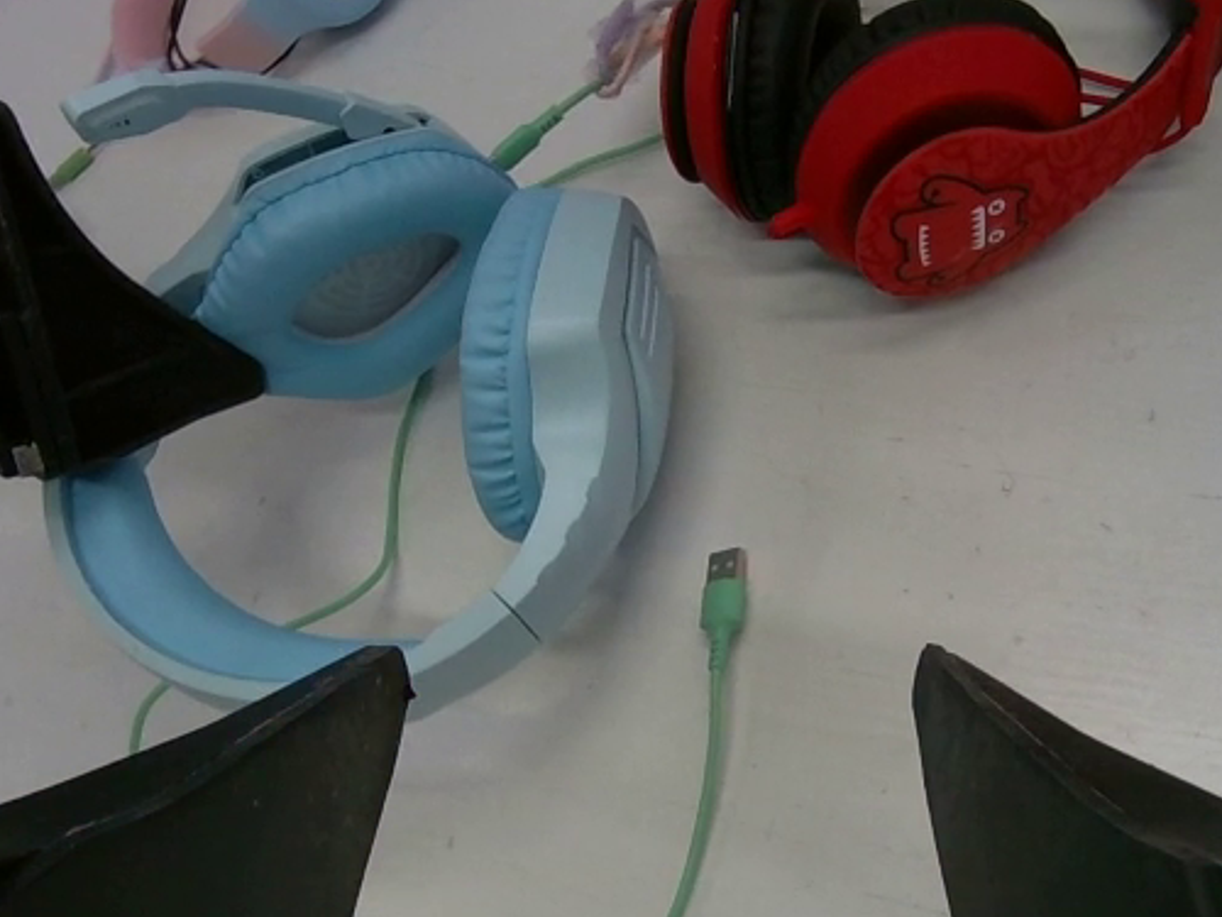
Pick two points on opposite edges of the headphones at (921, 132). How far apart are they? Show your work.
Physical size ≈ 16.4 cm
Endpoints: (663, 132), (1189, 132)
Size in the image = 1189 - 663 = 526 px
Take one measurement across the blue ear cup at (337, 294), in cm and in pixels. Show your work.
Physical size ≈ 9.8 cm
Endpoints: (299, 395), (399, 132)
Size in the image = √((399 - 299)² + (395 - 132)²) = 281 px
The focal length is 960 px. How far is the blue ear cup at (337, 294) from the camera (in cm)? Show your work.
Distance = focal length · physical size / size in the image = 960 · 9.8 / 281 = 33.5 cm
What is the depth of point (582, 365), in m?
0.268
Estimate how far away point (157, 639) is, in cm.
27.0
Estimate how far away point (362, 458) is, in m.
0.401
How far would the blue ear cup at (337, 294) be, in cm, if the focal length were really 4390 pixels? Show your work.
Distance = focal length · physical size / size in the image = 4390 · 9.8 / 281 = 153.1 cm
